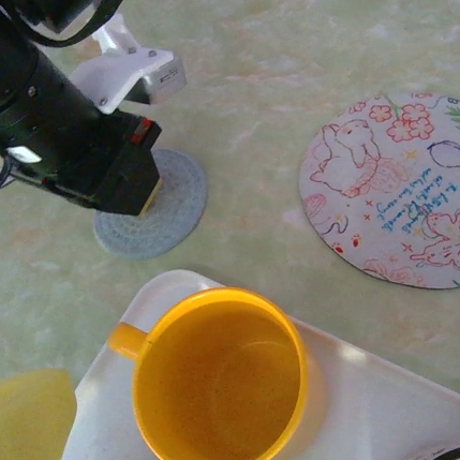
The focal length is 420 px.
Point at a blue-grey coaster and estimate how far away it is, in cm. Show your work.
Pixel: (146, 236)
Opposite edges: (115, 253), (197, 163)
Size in the image = √((197 − 115)² + (253 − 163)²) = 122 px
Physical size ≈ 10.4 cm
Depth = focal length × physical size ÷ size in the image = 420 × 10.4 ÷ 122 = 35.8 cm
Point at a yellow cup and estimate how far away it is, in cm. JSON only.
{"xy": [230, 397], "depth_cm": 26.5}
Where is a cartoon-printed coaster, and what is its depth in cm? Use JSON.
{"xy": [423, 190], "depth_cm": 31.7}
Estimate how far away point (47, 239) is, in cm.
37.0
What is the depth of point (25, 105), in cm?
22.3
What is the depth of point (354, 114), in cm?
36.6
